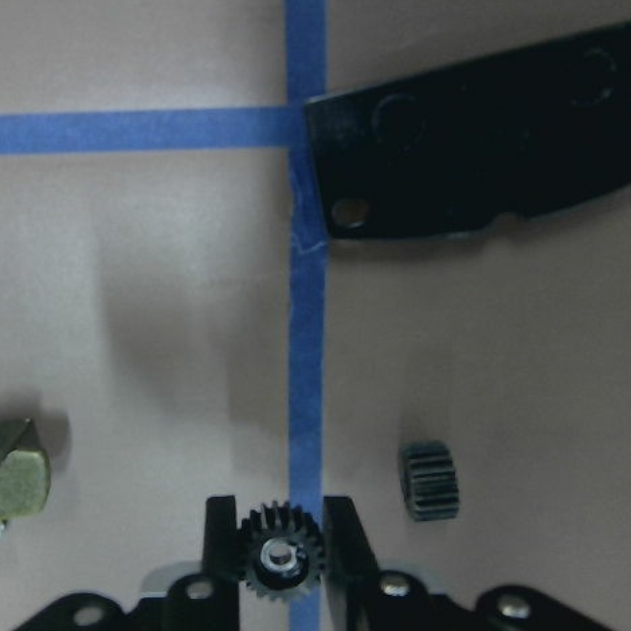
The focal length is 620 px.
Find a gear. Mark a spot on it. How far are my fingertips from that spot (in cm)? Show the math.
Where the fingertips would meet: pixel (278, 534), depth ≈ 16.0 cm
Gear: pixel (282, 537), depth ≈ 13.8 cm
Forward = object depth - fingertip depth = 13.8 - 16.0 = -2.2 cm
Right of the fingertips ≈ -0.1 cm
Down from the fingertips ≈ -0.7 cm
Total distance = √(forward² + right² + down²) = √((-2.2)² + (-0.1)² + (-0.7)²) = 2.3 cm
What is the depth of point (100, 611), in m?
0.105
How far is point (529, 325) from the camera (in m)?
0.175
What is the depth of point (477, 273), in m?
0.170
